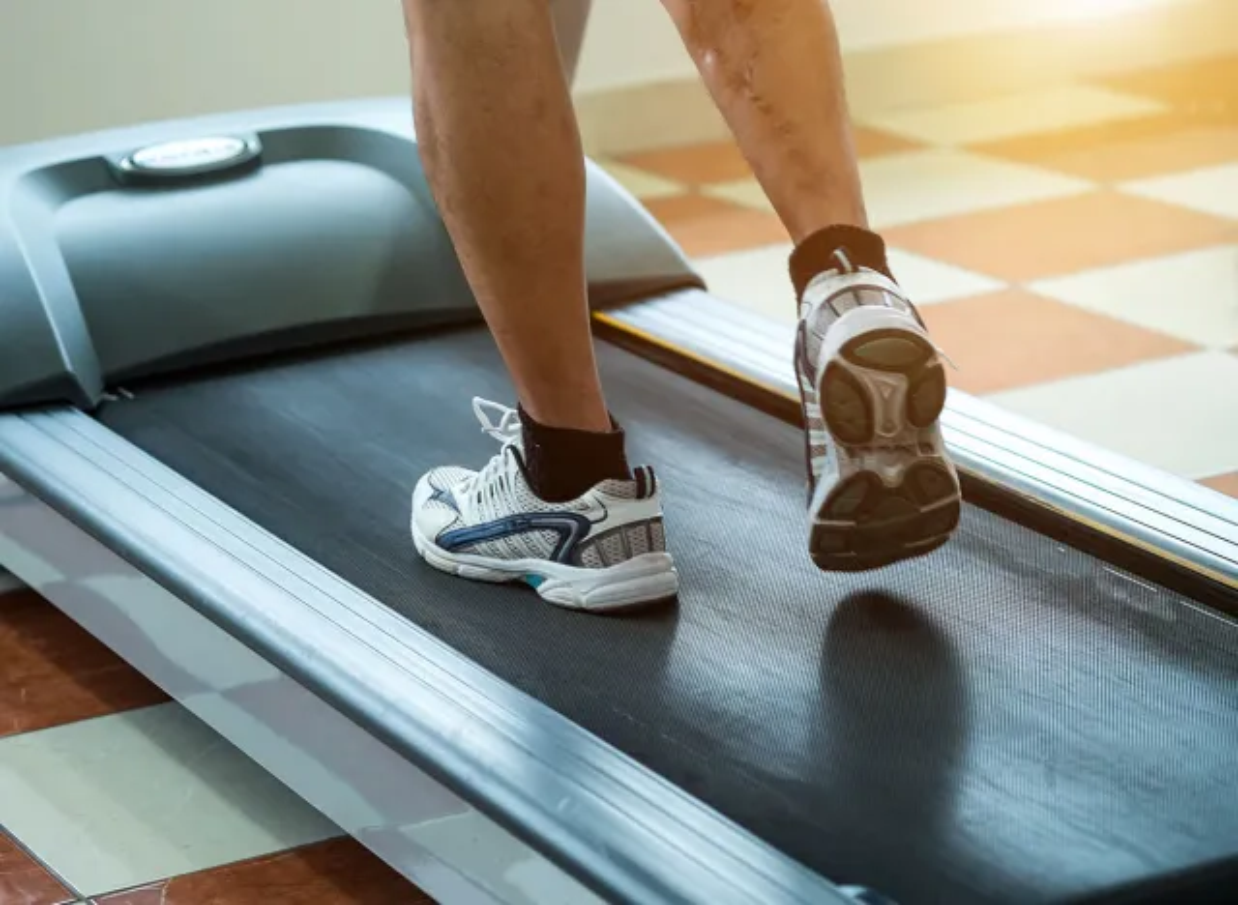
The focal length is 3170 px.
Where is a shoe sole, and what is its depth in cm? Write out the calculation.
Position in the image: (567, 579)
Endpoints: (420, 555), (677, 592)
Span in pixels = sqrt((677 - 420)^2 + (592 - 555)^2) = 260 px
Real span: about 23.4 cm
Distance = focal length * real span / span in pixels = 3170 * 23.4 / 260 = 285.3 cm
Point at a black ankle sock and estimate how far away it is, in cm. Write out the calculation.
Position in the image: (571, 459)
Endpoints: (525, 457), (625, 461)
Span in pixels = sqrt((625 - 525)^2 + (461 - 457)^2) = 100 px
Real span: about 9.0 cm
Distance = focal length * real span / span in pixels = 3170 * 9.0 / 100 = 285.3 cm
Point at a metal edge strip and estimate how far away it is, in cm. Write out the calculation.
Position in the image: (972, 436)
Endpoints: (594, 314), (1233, 546)
Span in pixels = sqrt((1233 - 594)^2 + (546 - 314)^2) = 680 px
Real span: about 68.3 cm
Distance = focal length * real span / span in pixels = 3170 * 68.3 / 680 = 318.4 cm
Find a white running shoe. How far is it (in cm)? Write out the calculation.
Position in the image: (873, 422)
Endpoints: (842, 252), (888, 561)
Span in pixels = sqrt((888 - 842)^2 + (561 - 252)^2) = 312 px
Real span: about 26.7 cm
Distance = focal length * real span / span in pixels = 3170 * 26.7 / 312 = 271.3 cm
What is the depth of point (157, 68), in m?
4.778
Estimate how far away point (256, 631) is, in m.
2.792
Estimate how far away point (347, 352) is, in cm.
367.5
